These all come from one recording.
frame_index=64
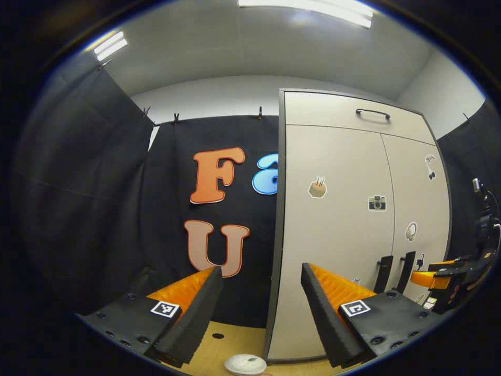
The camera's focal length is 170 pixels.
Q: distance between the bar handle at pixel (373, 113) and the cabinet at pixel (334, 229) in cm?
They're about 40.1 centimeters apart.
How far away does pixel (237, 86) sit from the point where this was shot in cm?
The camera is 166.6 centimeters from pixel (237, 86).
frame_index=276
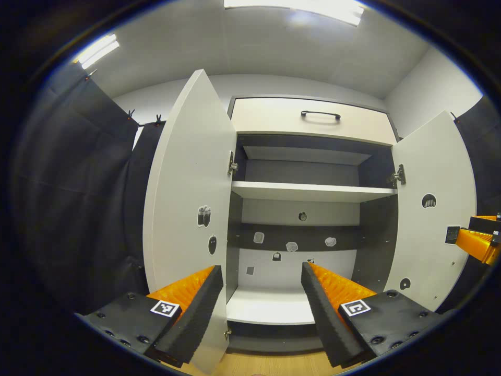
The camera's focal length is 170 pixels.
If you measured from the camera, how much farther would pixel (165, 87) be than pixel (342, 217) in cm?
By about 92.3 centimeters.
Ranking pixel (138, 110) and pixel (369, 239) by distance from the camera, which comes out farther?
Pixel (138, 110) is the more distant one.
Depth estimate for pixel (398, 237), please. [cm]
It's about 23.5 centimeters away.
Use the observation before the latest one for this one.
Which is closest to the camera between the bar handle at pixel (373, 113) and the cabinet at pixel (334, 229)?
The cabinet is nearer the lens.
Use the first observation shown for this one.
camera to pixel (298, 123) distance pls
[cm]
Maybe 37.3 centimeters.
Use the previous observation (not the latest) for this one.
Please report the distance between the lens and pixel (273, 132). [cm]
The depth is 87.2 centimeters.
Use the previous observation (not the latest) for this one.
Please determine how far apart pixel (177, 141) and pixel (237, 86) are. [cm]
Somewhere around 134.9 centimeters.
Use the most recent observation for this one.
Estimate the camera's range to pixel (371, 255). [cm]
Around 31.6 centimeters.
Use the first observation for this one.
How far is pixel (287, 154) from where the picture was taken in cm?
Its depth is about 35.2 centimeters.
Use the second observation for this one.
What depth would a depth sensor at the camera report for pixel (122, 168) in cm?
Approximately 66.7 centimeters.
